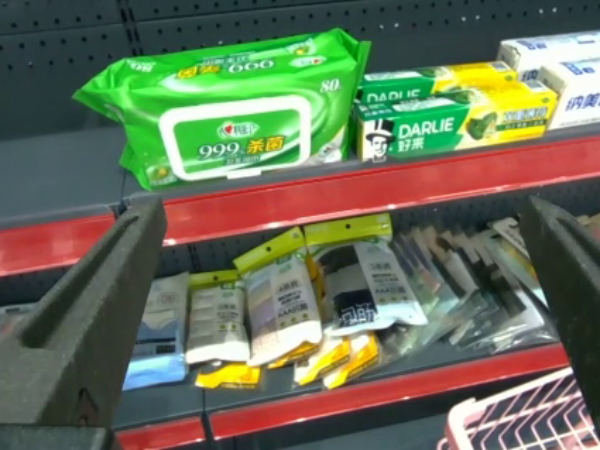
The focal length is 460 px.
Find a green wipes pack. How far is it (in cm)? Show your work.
Position in the image: (232, 110)
Edge pixels: (218, 47), (236, 177)
Size in the image = sqrt((236 - 218)^2 + (177 - 47)^2) = 131 px
Actual size: about 10.7 cm
Depth = focal length * actual size / size in the image = 460 * 10.7 / 131 = 37.6 cm
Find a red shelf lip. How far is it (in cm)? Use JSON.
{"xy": [342, 195], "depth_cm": 44.1}
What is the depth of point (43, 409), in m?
0.069
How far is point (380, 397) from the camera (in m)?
0.892
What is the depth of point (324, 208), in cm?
44.6
